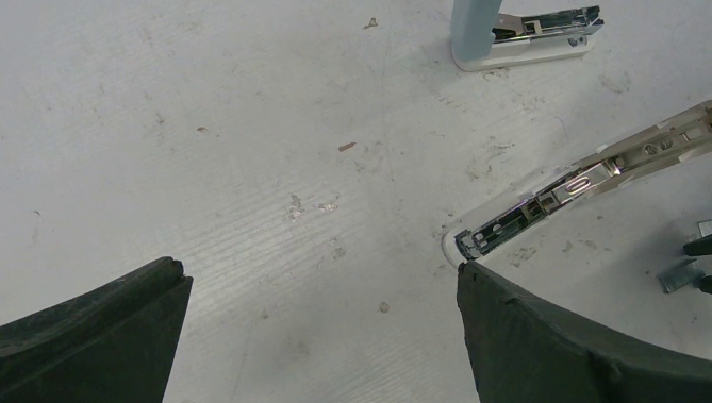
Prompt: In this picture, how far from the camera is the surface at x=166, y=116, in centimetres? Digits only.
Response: 30.2

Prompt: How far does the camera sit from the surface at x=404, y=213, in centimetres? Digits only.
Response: 31.3

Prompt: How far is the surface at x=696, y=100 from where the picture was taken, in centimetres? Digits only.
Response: 35.7

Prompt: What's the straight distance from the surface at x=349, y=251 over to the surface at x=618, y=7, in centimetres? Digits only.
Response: 27.9

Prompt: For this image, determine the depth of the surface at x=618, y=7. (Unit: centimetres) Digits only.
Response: 36.2

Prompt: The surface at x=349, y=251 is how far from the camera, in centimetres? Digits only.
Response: 30.4

